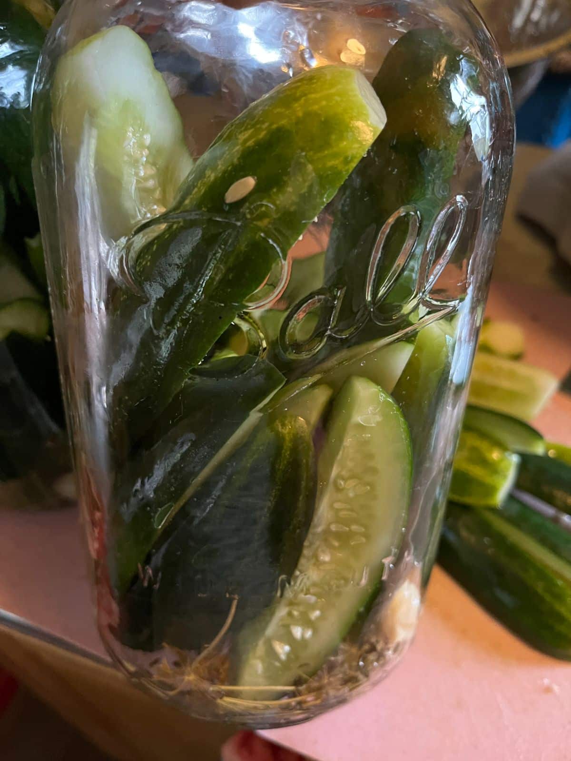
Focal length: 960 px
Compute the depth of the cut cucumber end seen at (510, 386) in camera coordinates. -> That's 0.443 m.
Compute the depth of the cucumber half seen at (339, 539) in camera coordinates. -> That's 0.265 m.
